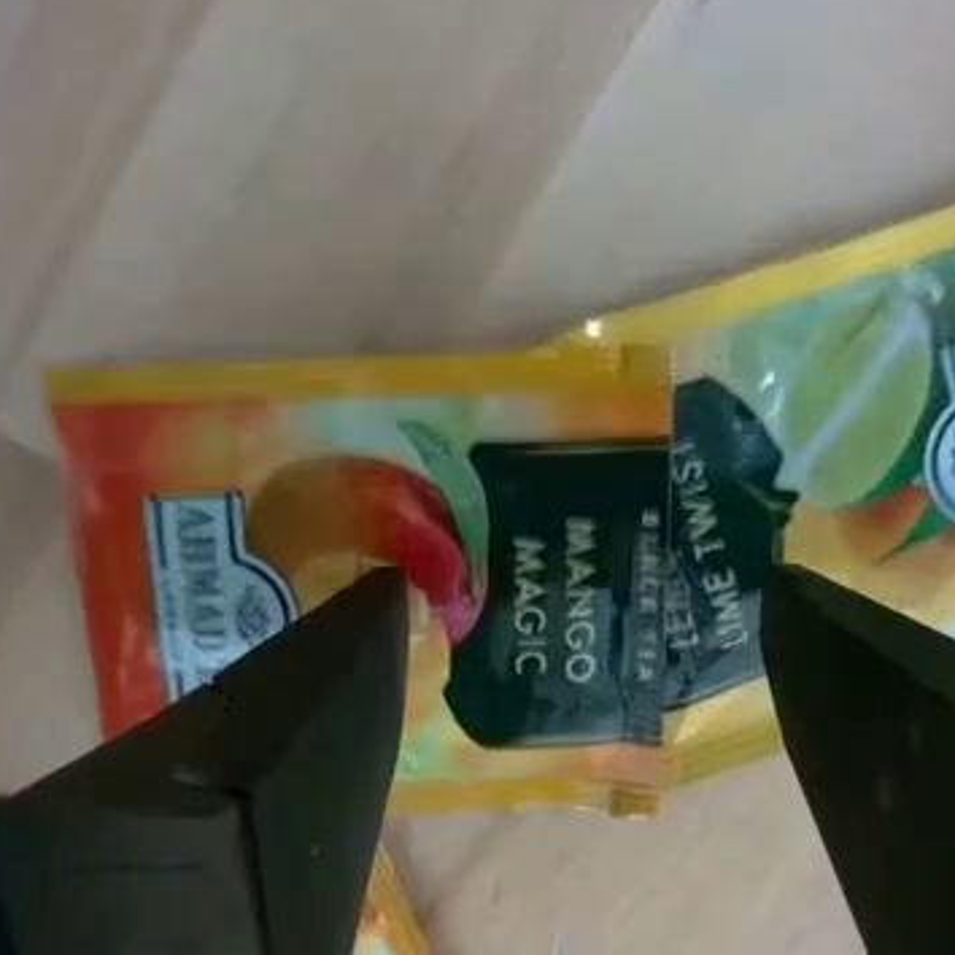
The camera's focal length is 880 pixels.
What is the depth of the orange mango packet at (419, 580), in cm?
11.3
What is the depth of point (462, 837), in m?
0.12
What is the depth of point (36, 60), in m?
0.10
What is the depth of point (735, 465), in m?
0.11
